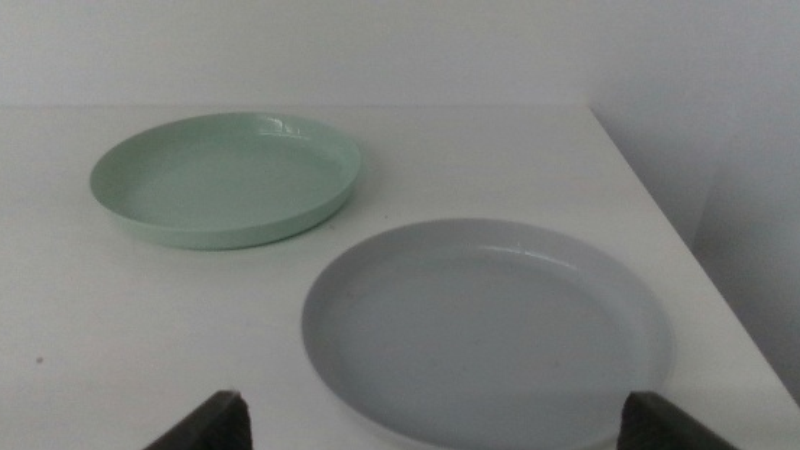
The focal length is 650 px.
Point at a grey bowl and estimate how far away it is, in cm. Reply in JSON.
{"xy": [483, 333], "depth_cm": 34.8}
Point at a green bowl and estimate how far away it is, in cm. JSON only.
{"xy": [226, 178], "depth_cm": 49.3}
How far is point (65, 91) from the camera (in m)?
0.59
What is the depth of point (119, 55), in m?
0.58
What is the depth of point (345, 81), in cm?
60.2
